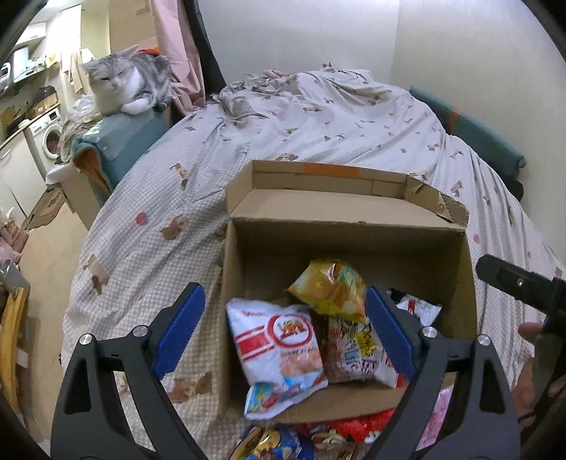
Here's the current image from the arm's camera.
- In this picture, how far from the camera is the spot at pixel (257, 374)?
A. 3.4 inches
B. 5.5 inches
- B.
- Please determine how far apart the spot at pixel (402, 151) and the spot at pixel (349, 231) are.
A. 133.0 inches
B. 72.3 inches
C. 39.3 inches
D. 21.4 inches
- D.
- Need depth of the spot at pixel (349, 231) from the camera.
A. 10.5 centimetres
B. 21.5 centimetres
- B.
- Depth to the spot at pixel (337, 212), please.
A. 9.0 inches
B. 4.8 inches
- A.
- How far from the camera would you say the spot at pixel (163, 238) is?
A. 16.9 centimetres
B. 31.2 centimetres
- B.
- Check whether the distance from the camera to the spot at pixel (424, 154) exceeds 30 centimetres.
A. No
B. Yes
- B.
